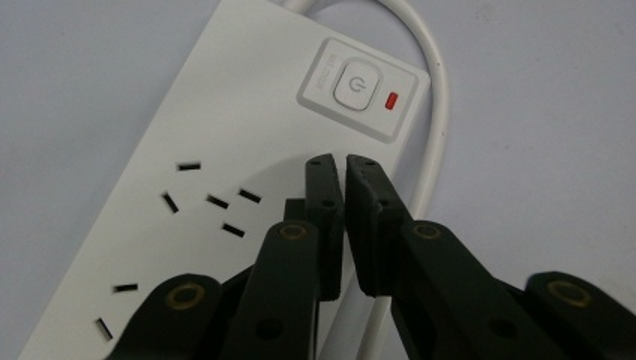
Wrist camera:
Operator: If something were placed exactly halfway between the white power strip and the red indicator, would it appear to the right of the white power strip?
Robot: Yes
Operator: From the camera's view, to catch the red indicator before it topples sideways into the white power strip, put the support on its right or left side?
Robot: Left
